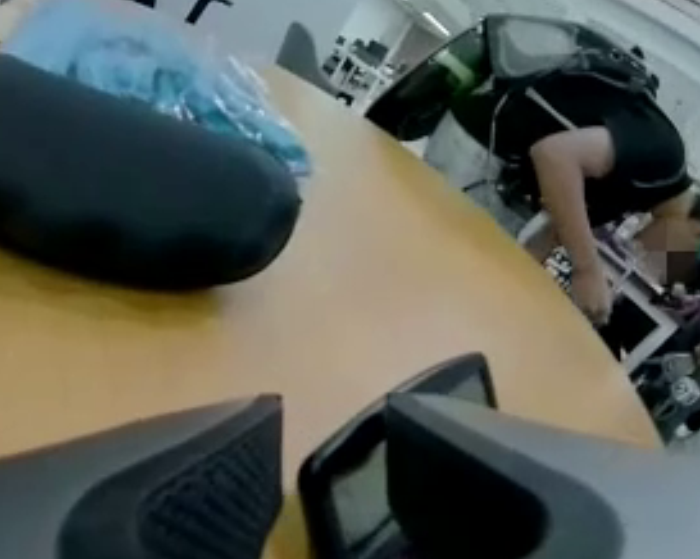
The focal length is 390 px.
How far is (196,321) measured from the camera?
0.510ft

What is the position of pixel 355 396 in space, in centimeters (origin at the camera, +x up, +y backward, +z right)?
(-5.3, -17.6, 0.2)

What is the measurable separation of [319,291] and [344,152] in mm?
314

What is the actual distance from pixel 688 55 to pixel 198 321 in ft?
14.208

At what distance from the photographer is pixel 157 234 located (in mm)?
134

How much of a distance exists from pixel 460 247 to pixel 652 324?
143.9 centimetres

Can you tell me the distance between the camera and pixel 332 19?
2530 mm

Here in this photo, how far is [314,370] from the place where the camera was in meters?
0.174

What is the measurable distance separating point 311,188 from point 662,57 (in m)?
4.143

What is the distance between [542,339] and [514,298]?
65 millimetres

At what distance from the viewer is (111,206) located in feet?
0.400

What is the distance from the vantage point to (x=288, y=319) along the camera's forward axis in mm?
189

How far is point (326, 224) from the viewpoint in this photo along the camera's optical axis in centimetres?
29.2

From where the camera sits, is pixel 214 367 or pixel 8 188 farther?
pixel 214 367

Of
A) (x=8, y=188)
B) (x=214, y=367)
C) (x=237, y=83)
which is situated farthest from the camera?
(x=237, y=83)

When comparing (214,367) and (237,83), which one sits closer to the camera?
(214,367)

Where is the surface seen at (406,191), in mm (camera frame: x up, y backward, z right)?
(116, -501, 76)

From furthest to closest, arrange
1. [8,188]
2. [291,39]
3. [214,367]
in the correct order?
[291,39] > [214,367] > [8,188]

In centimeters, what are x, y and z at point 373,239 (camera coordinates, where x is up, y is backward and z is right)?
(3.2, -31.6, 1.9)

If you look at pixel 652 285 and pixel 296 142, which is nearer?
pixel 296 142

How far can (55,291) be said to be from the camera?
0.123 meters

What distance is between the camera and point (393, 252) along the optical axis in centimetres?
32.0

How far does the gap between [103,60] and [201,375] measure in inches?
8.40
